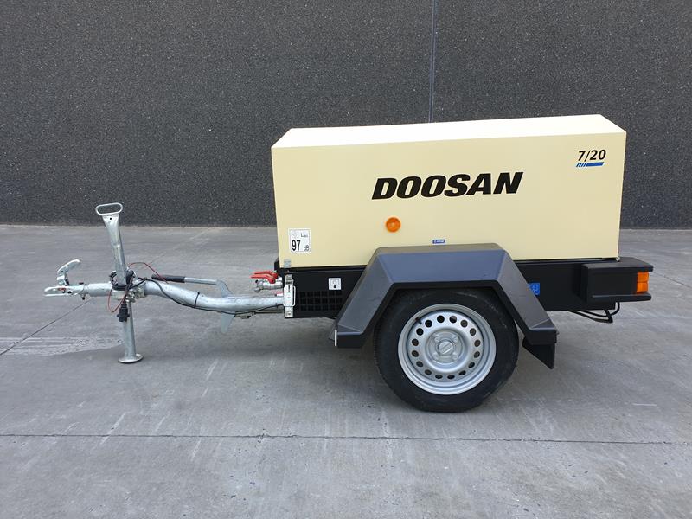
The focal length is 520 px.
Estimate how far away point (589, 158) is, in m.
1.97
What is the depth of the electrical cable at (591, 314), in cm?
209.1
